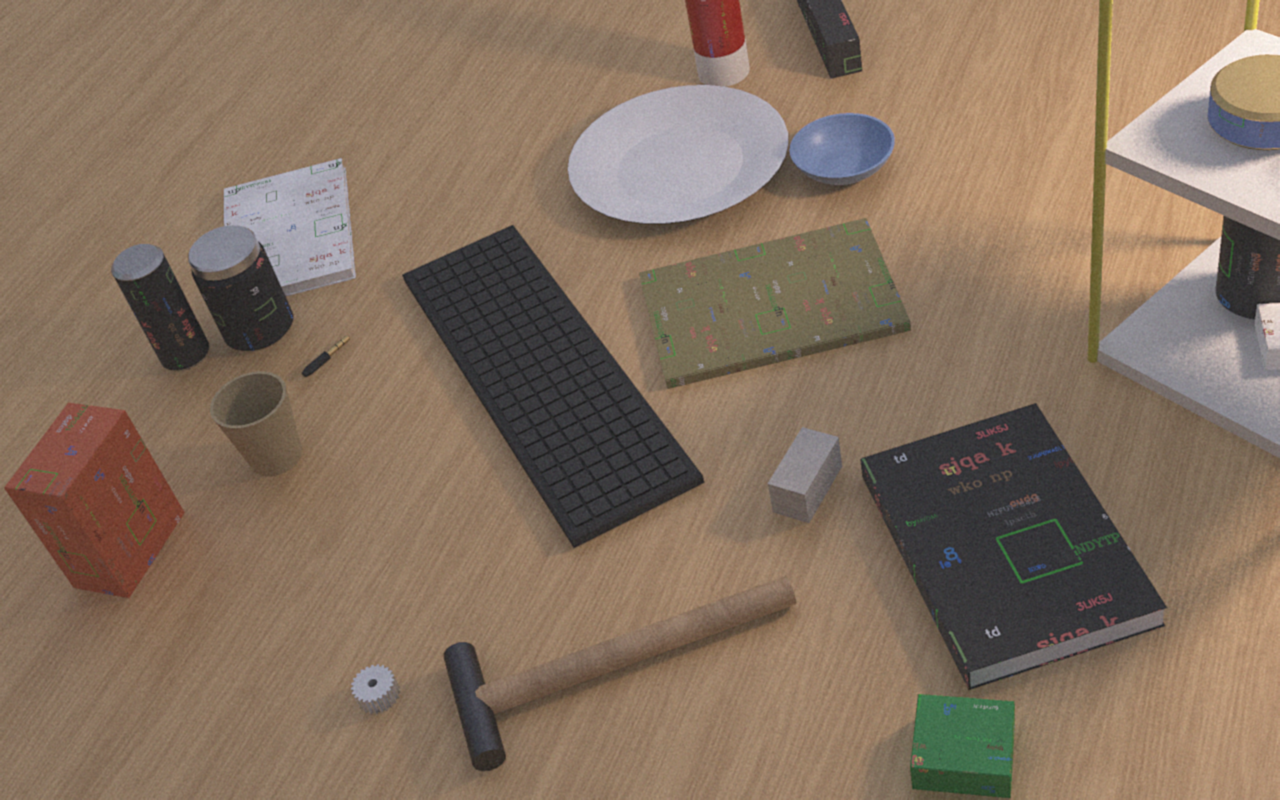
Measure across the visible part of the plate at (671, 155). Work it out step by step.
Physical size ~ 23.9 cm
Endpoints: (569, 178), (786, 130)
Size in pixels = sqrt((786 - 569)**2 + (178 - 130)**2) = 222 px
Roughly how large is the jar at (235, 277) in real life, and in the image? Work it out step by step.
Physical size ~ 12.9 cm
Endpoints: (212, 230), (269, 345)
Size in pixels = sqrt((269 - 212)**2 + (345 - 230)**2) = 128 px
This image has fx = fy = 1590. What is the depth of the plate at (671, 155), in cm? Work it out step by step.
Depth = focal length * physical size / size in pixels = 1590 * 23.9 / 222 = 171.2 cm
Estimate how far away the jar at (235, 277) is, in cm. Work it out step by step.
Depth = focal length * physical size / size in pixels = 1590 * 12.9 / 128 = 160.2 cm
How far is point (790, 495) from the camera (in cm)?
134.0
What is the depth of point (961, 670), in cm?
121.7
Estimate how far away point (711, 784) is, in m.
1.196
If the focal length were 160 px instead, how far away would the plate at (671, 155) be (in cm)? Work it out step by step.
Depth = focal length * physical size / size in pixels = 160 * 23.9 / 222 = 17.2 cm
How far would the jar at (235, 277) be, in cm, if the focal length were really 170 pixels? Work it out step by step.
Depth = focal length * physical size / size in pixels = 170 * 12.9 / 128 = 17.1 cm
